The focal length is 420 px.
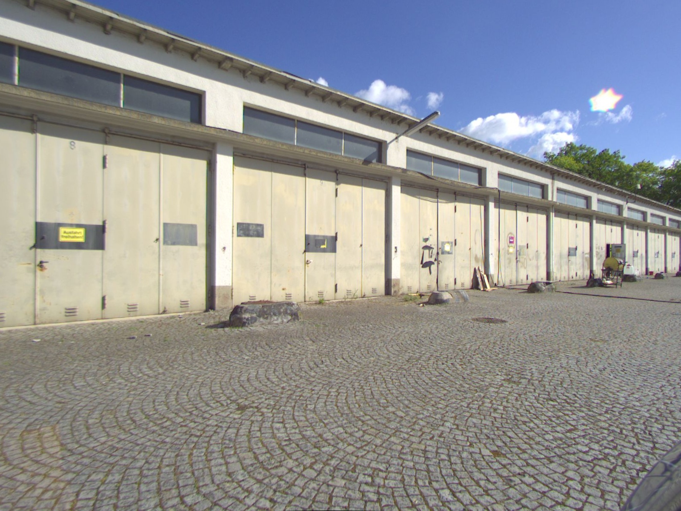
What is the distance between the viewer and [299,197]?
11255mm

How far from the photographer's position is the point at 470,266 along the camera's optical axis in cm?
1667

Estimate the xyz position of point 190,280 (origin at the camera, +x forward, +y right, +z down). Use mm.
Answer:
(9313, -3333, 527)

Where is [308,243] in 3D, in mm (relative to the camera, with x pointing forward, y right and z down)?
(11409, -867, -313)

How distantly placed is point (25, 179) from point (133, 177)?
70.6 inches

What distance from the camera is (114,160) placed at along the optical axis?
27.1ft

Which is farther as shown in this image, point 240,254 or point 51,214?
point 240,254

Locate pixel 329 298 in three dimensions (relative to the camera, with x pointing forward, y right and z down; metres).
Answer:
(11.90, -0.31, 1.16)

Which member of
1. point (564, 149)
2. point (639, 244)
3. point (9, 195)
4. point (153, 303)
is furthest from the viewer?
point (564, 149)

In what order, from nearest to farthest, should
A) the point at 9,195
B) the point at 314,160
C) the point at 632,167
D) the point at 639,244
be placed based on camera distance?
the point at 9,195 → the point at 314,160 → the point at 639,244 → the point at 632,167

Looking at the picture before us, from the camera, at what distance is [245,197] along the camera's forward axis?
33.5 feet

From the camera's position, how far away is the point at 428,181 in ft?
48.3

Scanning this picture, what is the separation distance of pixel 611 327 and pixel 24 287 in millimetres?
10931

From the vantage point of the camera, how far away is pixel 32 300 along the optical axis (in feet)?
24.3

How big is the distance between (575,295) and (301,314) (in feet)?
33.3

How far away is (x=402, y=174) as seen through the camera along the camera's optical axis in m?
13.8

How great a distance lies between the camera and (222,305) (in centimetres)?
964

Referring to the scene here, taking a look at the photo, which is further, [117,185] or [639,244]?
[639,244]

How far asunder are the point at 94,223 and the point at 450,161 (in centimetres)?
1217

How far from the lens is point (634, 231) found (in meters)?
30.9

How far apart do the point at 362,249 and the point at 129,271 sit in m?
6.57

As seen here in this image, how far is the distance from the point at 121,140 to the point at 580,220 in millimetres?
23988

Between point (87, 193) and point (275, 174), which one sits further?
point (275, 174)
